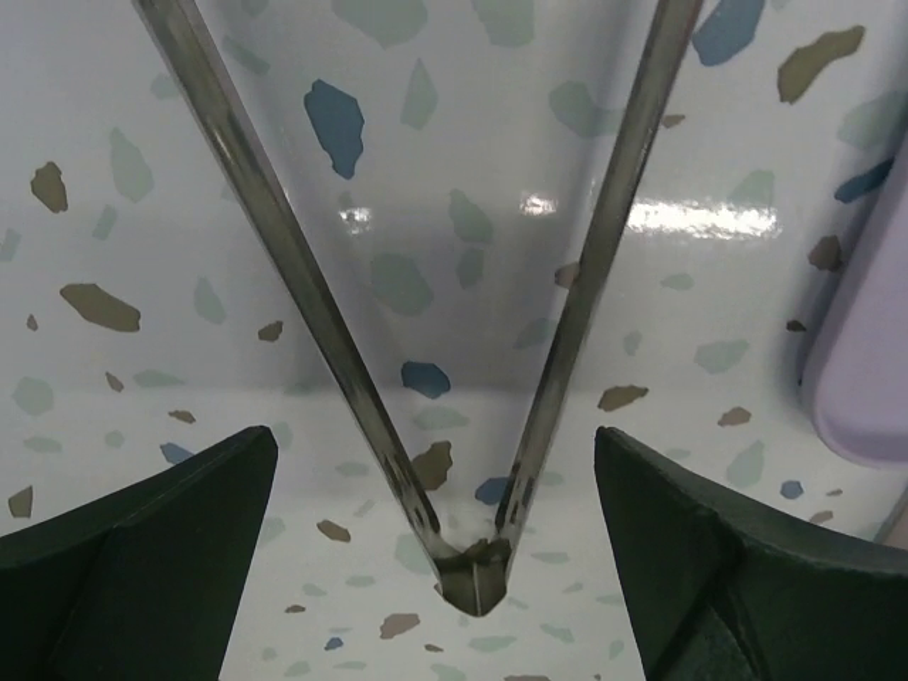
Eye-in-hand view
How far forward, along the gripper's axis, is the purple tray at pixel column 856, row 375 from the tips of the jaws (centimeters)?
Looks like 1.9 cm.
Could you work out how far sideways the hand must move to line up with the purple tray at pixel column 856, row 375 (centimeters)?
Just about 12.4 cm to the right.
